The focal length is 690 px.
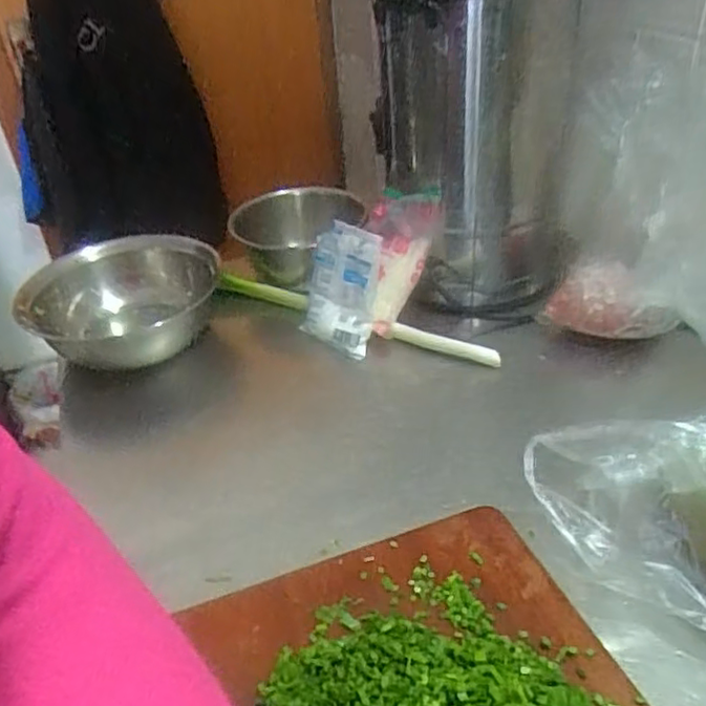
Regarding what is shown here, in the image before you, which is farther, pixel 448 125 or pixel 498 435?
pixel 448 125

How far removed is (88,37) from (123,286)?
3.063ft

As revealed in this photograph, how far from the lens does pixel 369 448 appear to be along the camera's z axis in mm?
738

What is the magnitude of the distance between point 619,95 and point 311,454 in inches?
21.13

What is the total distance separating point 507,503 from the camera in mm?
657

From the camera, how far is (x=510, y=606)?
0.53m

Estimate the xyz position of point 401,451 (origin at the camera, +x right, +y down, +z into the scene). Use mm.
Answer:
(51, 105, 729)

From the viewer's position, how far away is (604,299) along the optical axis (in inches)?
32.18

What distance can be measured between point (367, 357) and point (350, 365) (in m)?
0.02

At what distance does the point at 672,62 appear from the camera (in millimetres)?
798

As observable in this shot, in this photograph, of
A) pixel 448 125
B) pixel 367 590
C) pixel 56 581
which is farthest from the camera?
pixel 448 125

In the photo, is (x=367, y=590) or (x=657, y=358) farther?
(x=657, y=358)

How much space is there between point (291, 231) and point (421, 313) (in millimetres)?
311

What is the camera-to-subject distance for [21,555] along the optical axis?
0.28 metres

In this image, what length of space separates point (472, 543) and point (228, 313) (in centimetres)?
57.5

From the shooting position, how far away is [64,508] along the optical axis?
0.987 feet

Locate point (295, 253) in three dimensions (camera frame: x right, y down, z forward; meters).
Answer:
(-0.085, -0.146, 1.006)

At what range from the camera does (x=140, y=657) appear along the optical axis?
0.29 meters

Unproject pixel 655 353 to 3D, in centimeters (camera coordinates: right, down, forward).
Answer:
(36.5, 0.0, 83.9)

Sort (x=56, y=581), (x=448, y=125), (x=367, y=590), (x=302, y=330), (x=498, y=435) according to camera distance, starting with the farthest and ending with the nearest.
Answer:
(x=448, y=125), (x=302, y=330), (x=498, y=435), (x=367, y=590), (x=56, y=581)

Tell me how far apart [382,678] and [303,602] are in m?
0.11

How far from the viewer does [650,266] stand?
31.37 inches

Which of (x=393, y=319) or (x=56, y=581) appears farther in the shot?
(x=393, y=319)
